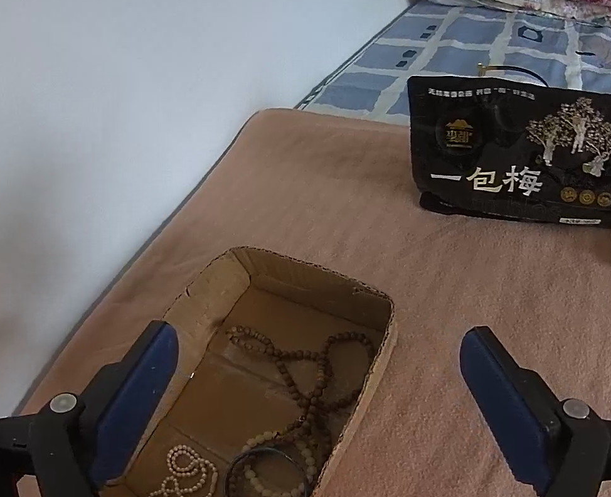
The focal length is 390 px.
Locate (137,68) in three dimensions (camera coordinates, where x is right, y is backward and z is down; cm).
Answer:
(-20.6, -39.8, -21.3)

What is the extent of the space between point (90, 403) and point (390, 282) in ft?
1.024

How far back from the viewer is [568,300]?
0.946ft

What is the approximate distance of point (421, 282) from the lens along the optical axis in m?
0.348

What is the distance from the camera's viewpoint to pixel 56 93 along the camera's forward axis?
1.075 ft

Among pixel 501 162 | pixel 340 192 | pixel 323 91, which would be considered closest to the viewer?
pixel 501 162

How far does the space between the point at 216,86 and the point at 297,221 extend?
0.241m

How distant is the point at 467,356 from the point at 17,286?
45.3cm

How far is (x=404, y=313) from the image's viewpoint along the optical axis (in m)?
0.333

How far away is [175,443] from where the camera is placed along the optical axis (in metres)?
0.297

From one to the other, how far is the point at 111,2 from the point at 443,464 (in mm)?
552

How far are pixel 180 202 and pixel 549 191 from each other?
0.459m

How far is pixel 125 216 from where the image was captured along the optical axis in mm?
456

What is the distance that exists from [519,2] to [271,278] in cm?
90.6

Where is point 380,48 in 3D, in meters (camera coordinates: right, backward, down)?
(0.158, -0.726, -0.420)

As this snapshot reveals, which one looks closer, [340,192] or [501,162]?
[501,162]

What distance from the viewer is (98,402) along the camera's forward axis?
0.074 m

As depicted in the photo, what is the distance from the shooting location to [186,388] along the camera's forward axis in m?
0.333

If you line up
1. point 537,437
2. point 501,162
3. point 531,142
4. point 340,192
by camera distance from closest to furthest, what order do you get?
point 537,437, point 531,142, point 501,162, point 340,192

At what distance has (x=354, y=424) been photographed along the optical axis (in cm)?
25.0

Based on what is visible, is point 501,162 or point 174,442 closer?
point 174,442

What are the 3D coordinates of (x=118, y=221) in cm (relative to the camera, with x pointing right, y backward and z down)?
(-23.8, -45.0, -3.0)

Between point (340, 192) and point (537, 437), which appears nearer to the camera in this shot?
point (537, 437)
